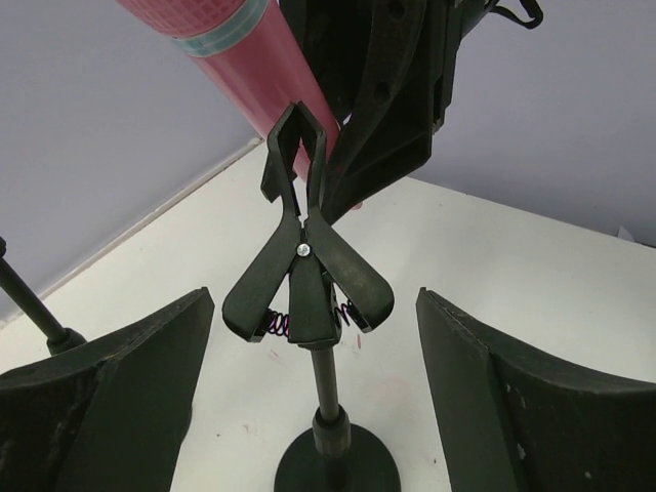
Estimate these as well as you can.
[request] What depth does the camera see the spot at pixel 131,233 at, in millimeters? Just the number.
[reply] 618
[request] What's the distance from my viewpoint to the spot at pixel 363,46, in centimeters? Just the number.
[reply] 19.7
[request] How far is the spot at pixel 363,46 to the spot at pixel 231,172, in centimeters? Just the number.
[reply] 56.6
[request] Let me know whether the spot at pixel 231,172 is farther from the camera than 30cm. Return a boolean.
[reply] True
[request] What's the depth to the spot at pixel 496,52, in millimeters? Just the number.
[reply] 541
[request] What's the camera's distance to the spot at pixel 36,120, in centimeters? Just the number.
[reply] 47.3
